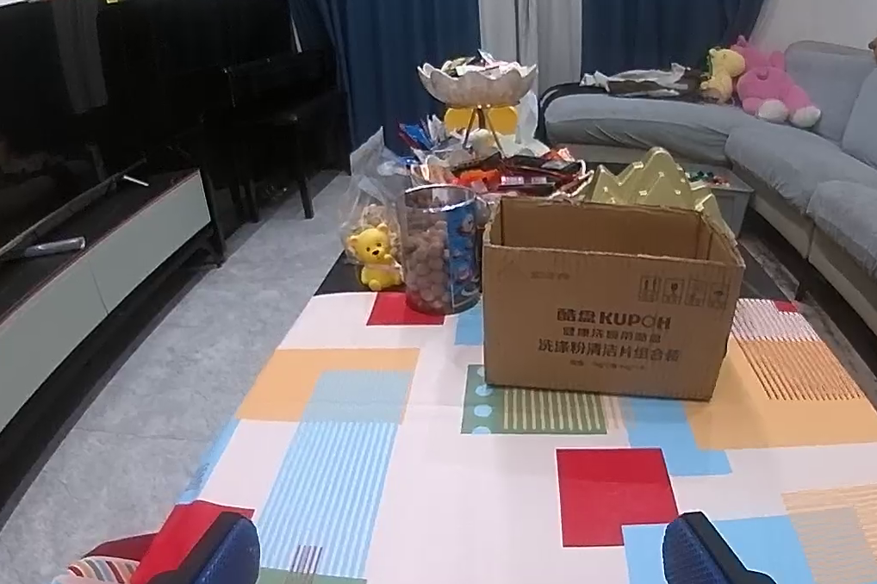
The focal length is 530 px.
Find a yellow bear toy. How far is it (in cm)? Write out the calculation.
Location: (369, 245)
Opposite edges: (366, 228), (383, 289)
Size in pixels = sqrt((383 - 366)^2 + (289 - 228)^2) = 63 px
True size ≈ 8.7 cm
Depth = focal length * true size / size in pixels = 530 * 8.7 / 63 = 73.2 cm
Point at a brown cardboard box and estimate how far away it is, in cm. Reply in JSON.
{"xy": [612, 300], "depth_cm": 44.8}
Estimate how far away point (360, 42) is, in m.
2.402
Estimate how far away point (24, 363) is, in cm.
93.2
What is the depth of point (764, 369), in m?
0.535
